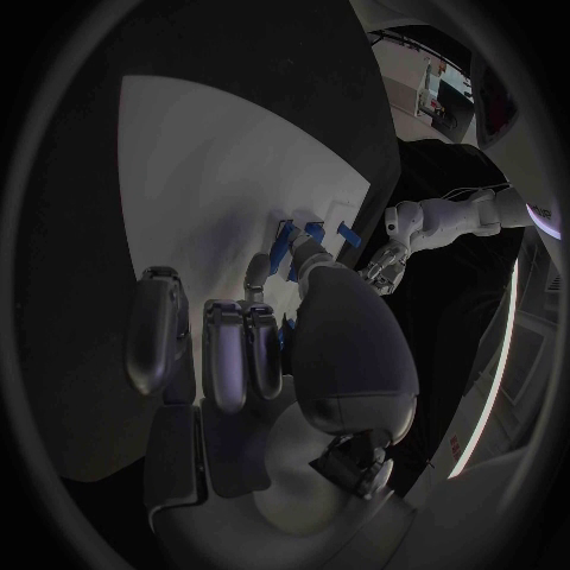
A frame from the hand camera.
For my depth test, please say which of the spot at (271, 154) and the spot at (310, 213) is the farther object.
spot at (310, 213)

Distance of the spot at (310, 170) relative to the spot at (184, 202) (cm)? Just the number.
12.3

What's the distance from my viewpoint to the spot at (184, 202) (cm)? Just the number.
8.1

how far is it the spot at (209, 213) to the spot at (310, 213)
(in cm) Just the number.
12.8

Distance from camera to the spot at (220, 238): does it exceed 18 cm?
no

